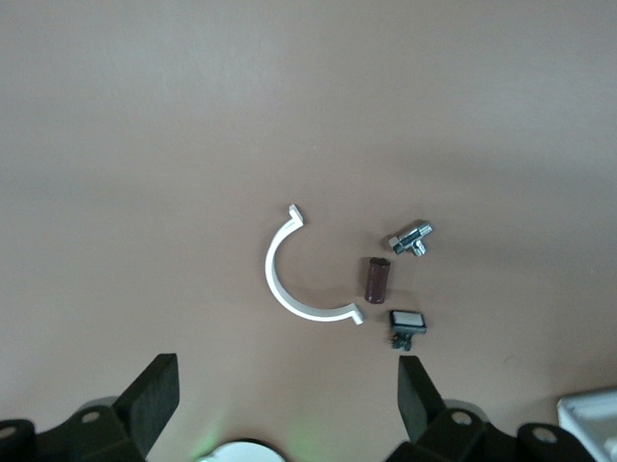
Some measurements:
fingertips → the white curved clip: 40 centimeters
